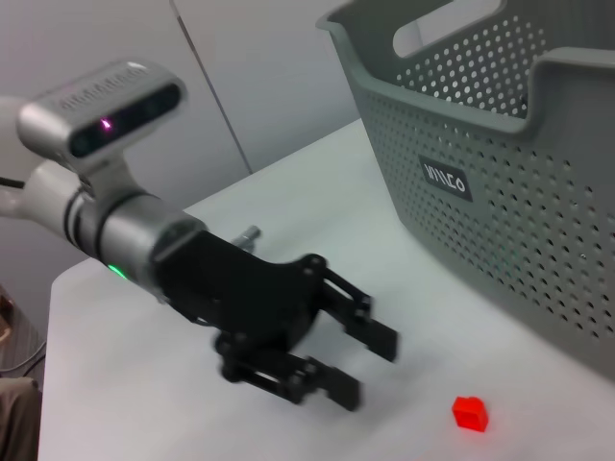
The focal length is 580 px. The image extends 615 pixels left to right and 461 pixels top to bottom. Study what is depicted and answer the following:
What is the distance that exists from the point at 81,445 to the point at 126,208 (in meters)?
0.206

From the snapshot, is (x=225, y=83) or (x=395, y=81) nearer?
(x=395, y=81)

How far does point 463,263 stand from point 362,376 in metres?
0.108

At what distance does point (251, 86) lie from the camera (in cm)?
83.8

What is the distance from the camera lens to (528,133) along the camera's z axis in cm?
27.0

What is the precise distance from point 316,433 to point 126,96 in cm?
23.9

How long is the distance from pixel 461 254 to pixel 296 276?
0.408 ft

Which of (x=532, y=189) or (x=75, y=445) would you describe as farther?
(x=75, y=445)

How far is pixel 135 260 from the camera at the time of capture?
0.371m

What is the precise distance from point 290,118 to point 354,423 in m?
0.582

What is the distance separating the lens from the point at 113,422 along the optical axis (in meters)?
0.467

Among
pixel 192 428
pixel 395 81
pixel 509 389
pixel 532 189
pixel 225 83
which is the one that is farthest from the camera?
pixel 225 83

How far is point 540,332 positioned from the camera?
1.202 feet

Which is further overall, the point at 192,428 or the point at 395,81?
the point at 395,81

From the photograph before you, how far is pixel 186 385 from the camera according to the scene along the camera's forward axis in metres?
0.472

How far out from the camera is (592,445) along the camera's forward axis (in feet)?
0.999

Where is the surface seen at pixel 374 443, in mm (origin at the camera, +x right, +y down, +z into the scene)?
(37, 128, 357)

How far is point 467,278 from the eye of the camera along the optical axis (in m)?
0.426

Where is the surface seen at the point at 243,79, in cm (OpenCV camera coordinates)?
(-9.9, -21.9, 83.1)

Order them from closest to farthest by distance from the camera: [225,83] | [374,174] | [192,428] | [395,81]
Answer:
[192,428]
[395,81]
[374,174]
[225,83]

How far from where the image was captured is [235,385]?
449mm

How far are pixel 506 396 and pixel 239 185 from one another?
521 mm

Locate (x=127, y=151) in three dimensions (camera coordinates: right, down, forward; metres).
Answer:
(-0.262, -0.116, 0.824)
